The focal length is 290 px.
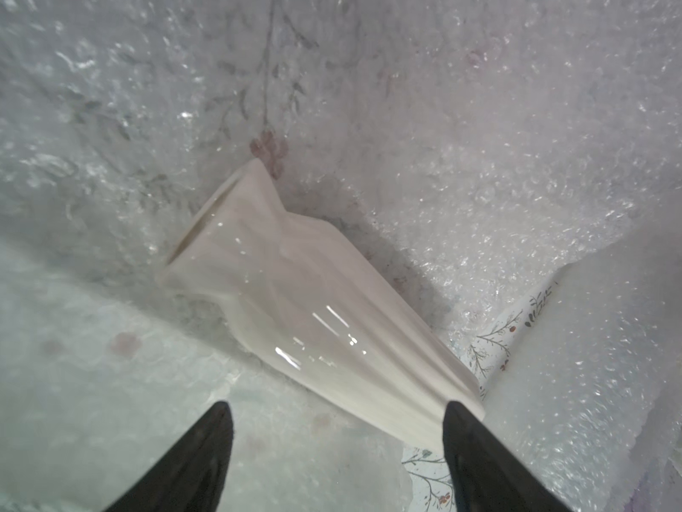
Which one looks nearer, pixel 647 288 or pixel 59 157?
pixel 59 157

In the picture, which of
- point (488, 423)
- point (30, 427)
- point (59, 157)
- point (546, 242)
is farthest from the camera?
point (488, 423)

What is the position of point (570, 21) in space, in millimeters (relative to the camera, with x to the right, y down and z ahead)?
(137, -131, 169)

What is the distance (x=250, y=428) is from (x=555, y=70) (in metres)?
0.274

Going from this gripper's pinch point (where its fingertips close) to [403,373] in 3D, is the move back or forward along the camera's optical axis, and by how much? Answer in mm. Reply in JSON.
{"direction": "forward", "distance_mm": 31}

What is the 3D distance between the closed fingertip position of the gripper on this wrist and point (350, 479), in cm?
16.4

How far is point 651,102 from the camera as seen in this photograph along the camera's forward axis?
0.225m

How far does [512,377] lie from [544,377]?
0.028m

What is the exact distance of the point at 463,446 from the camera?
0.268 feet

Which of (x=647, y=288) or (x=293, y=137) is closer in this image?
(x=293, y=137)

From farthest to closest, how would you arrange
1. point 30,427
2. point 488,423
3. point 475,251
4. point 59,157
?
point 488,423
point 475,251
point 30,427
point 59,157

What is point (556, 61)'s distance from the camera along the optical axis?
174 millimetres

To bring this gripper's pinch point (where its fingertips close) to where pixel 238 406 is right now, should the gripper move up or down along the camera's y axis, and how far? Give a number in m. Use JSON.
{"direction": "down", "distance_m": 0.029}

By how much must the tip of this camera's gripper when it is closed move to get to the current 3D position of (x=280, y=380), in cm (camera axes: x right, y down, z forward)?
(-3.5, 1.7, 7.0)

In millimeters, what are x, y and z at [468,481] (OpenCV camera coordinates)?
(36, 59, 81)

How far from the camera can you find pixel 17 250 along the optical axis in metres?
0.103

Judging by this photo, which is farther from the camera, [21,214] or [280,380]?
[280,380]

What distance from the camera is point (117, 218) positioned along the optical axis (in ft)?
0.368

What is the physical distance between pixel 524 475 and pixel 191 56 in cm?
15.6

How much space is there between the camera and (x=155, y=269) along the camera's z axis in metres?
0.123

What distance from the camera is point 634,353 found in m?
0.200

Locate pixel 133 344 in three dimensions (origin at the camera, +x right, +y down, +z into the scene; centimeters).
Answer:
(-9.3, 3.7, 12.9)

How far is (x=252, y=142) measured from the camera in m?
0.123

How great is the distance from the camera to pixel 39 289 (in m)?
0.109

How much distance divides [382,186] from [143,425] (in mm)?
165

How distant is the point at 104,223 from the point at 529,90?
0.758ft

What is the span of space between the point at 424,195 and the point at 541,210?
0.361 feet
